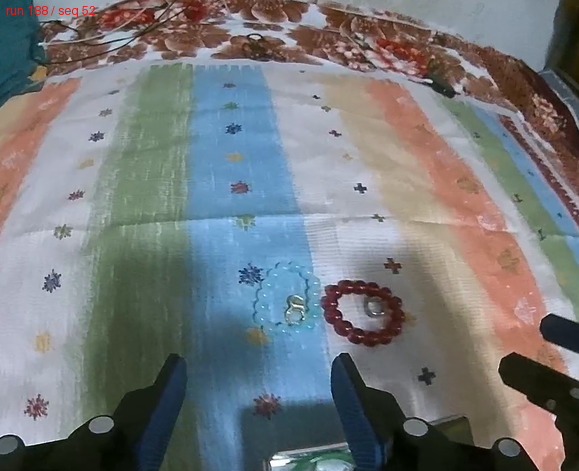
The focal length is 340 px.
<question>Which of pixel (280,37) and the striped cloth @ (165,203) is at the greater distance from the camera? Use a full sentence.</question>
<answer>Measured from the camera, the farther of pixel (280,37) and the striped cloth @ (165,203) is pixel (280,37).</answer>
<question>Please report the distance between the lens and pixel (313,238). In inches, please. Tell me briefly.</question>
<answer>Along the camera's viewing axis, pixel (313,238) is 13.1 inches out.</answer>
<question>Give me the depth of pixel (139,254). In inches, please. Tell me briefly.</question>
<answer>Measured from the camera, pixel (139,254) is 11.4 inches away.</answer>
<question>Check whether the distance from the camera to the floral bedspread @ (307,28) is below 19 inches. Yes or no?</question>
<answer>no</answer>
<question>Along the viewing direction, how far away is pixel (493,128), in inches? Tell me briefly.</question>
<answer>By my estimate, pixel (493,128) is 25.7 inches from the camera.</answer>
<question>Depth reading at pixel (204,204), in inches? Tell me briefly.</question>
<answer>In camera coordinates, pixel (204,204) has a depth of 13.5 inches.</answer>
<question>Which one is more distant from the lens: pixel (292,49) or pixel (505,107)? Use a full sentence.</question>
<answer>Between pixel (505,107) and pixel (292,49), the one that lies farther from the camera is pixel (505,107).</answer>
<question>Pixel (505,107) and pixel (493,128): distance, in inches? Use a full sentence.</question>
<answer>The actual distance between pixel (505,107) and pixel (493,128) is close to 8.2 inches.</answer>
